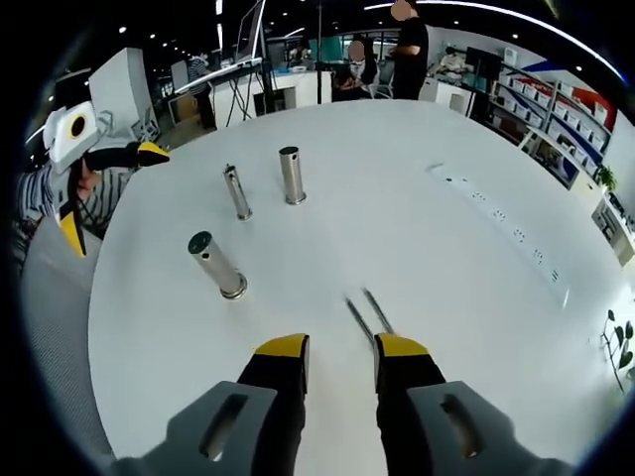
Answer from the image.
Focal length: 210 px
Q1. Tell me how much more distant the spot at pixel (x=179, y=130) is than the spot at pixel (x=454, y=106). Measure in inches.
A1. About 20.0 in.

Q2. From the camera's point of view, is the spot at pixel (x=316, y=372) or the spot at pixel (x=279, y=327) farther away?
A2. The spot at pixel (x=279, y=327), it's more distant.

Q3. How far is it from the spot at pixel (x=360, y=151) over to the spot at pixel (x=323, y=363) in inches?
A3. Around 12.3 in, point to point.

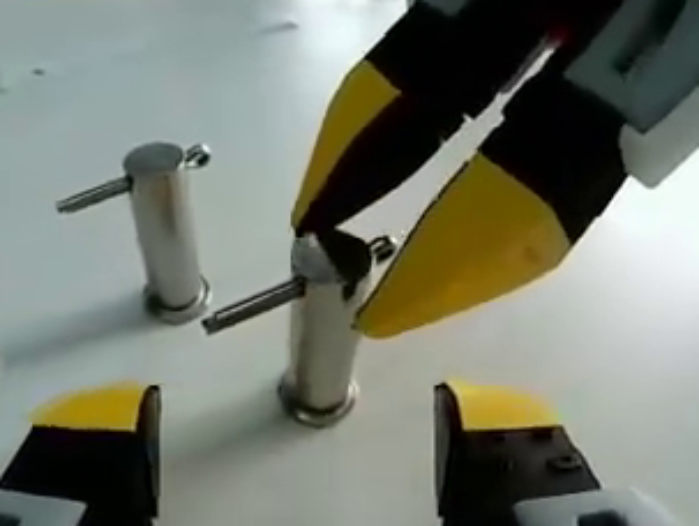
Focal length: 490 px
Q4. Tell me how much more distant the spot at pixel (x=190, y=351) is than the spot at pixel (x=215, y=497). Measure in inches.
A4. About 1.4 in.

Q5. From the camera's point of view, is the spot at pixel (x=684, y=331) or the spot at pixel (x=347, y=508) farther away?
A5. The spot at pixel (x=684, y=331), it's more distant.

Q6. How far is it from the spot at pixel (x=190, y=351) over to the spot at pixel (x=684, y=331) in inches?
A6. Around 8.6 in, point to point.

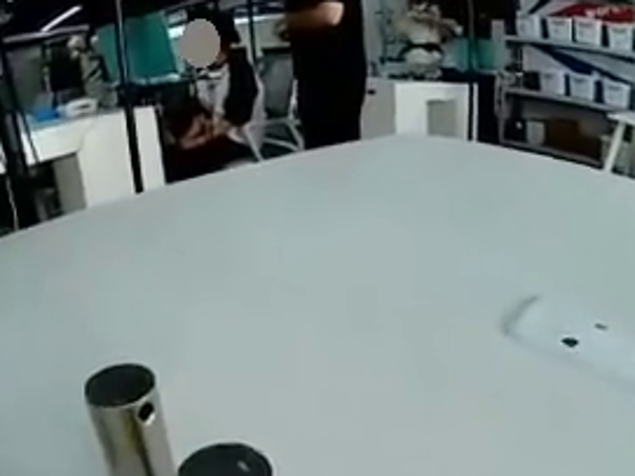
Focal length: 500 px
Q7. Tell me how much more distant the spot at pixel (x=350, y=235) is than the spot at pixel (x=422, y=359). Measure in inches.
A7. About 6.6 in.

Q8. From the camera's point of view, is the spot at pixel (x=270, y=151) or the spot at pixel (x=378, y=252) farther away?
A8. The spot at pixel (x=270, y=151), it's more distant.

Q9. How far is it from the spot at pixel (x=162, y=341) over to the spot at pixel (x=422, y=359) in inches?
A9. Around 5.5 in, point to point.

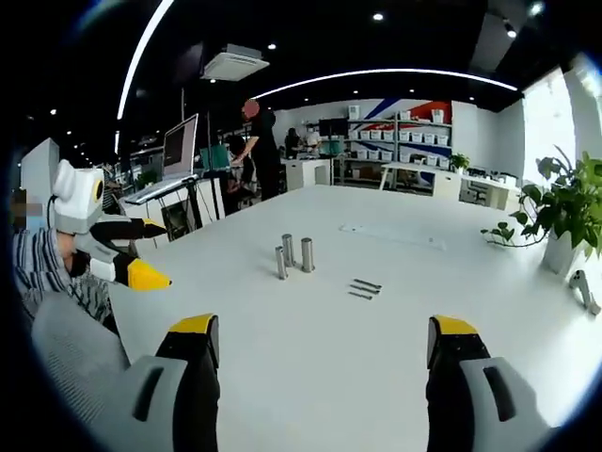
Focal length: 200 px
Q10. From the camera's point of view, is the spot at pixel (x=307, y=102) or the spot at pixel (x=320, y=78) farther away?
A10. The spot at pixel (x=307, y=102), it's more distant.

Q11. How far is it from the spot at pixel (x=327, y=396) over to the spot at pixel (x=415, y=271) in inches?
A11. Around 11.5 in, point to point.

